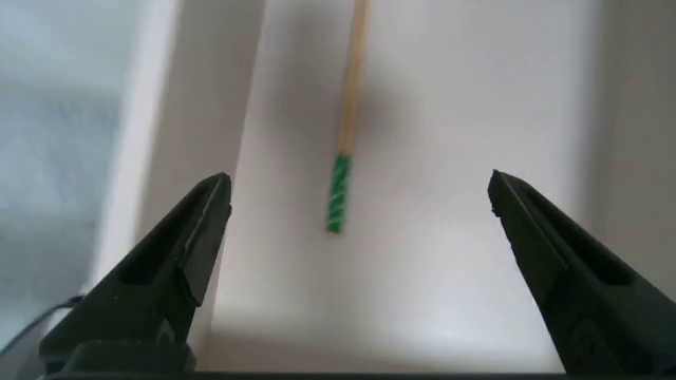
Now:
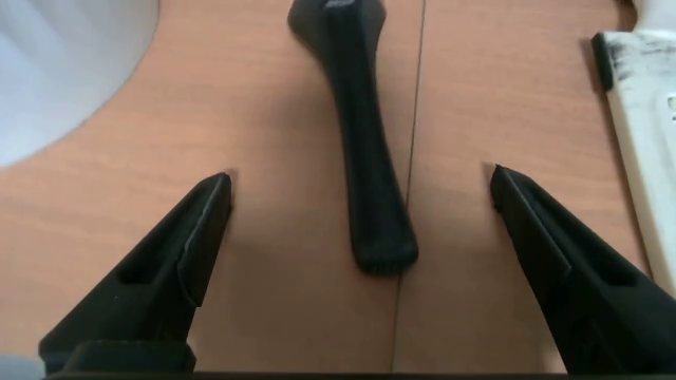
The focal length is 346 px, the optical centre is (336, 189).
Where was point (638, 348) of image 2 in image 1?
on the gripper
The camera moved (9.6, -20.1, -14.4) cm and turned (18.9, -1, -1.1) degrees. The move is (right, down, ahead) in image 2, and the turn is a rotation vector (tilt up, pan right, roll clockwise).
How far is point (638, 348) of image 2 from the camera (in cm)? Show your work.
Same point in image 1: it moves with the camera, so can't triangulate
Estimated depth ≈ 6.6 cm
